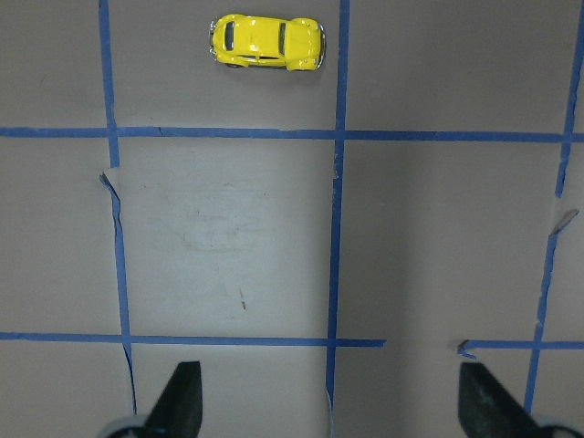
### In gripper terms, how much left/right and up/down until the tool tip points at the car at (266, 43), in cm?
left 4.1, up 19.7

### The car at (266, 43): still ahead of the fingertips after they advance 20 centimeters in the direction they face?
Yes

